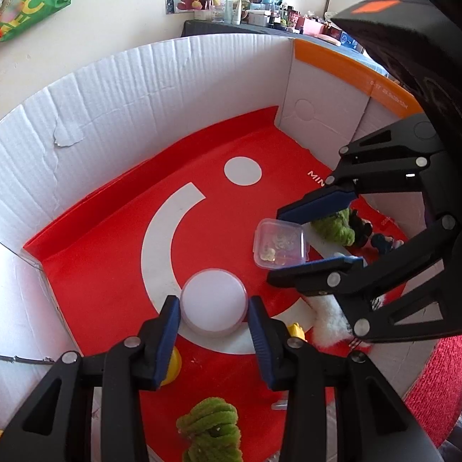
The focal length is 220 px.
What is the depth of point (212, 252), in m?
0.144
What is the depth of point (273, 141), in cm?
19.3
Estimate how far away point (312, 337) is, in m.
0.115
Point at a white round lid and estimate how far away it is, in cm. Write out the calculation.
Position in the image: (214, 304)
Endpoints: (214, 268), (214, 336)
Size in pixels = 336 - 268 = 68 px
True size ≈ 3.9 cm
Depth = focal length × true size / size in pixels = 220 × 3.9 / 68 = 12.6 cm
